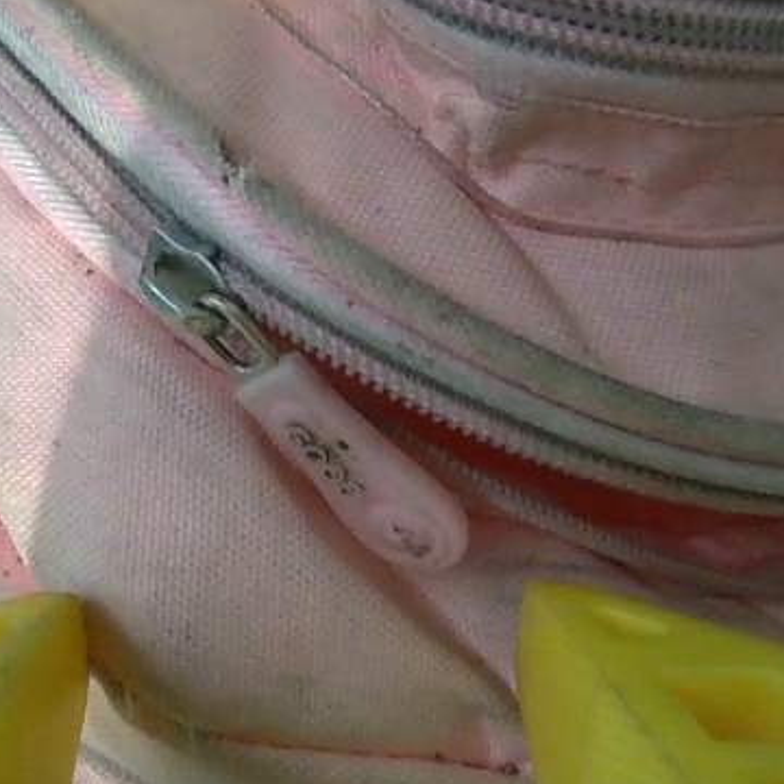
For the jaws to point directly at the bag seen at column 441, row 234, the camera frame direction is up.
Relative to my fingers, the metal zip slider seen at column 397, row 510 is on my right.
